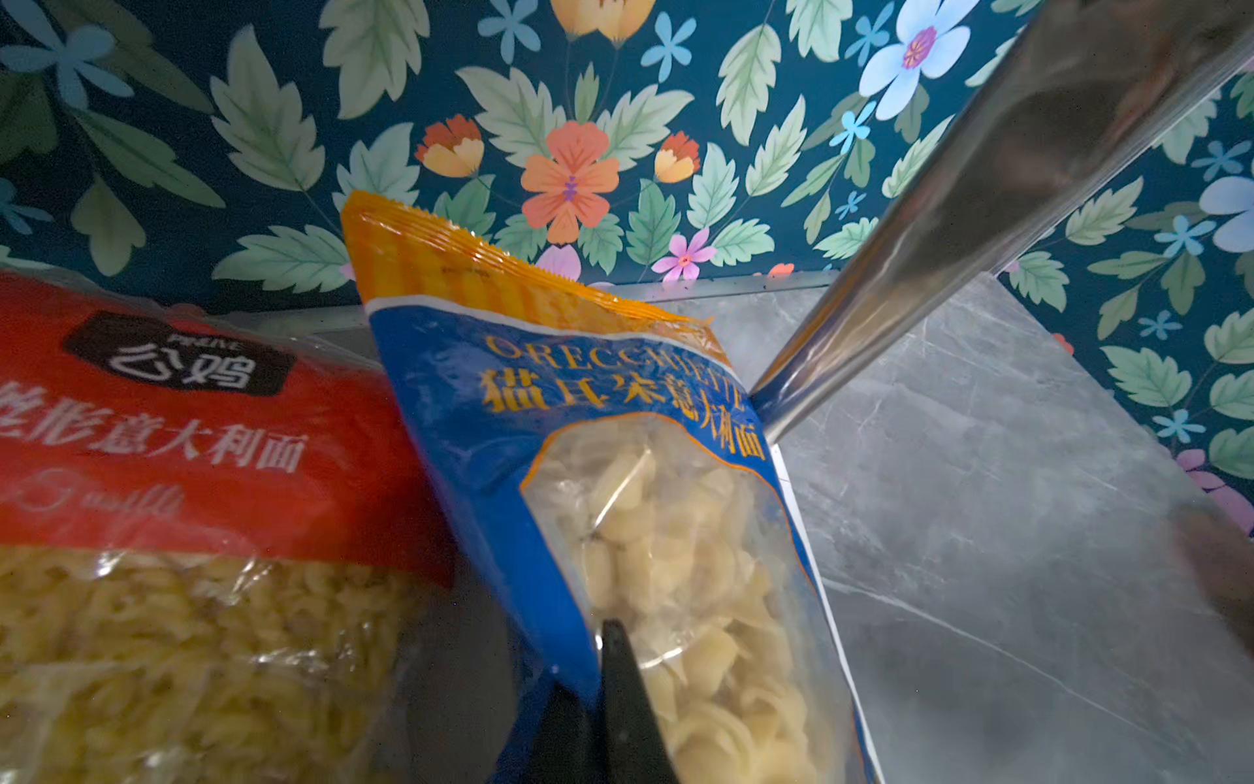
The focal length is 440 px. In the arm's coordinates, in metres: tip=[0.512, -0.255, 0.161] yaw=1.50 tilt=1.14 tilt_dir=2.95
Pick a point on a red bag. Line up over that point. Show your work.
Red bag: pixel (203, 441)
Going straight down, the gripper lands at: (597, 650)
Gap right in the picture ~ -0.102 m
Gap up in the picture ~ 0.046 m
Picture right, in the arm's axes = (cos(yaw), sin(yaw)) = (cos(1.50), sin(1.50)) = (0.071, 0.997)
Picture up, in the arm's axes = (-sin(yaw), cos(yaw)) = (-0.997, 0.071)
Move = gap right * picture right + gap up * picture up = -0.102 * (0.071, 0.997) + 0.046 * (-0.997, 0.071) = (-0.053, -0.098) m
Target = tip + move = (0.512, -0.255) + (-0.053, -0.098) = (0.459, -0.353) m
Distance to move = sqrt((-0.053)**2 + (-0.098)**2) = 0.111 m
Lined up before moving (within 0.02 m)? 0.111 >= 0.02, so no
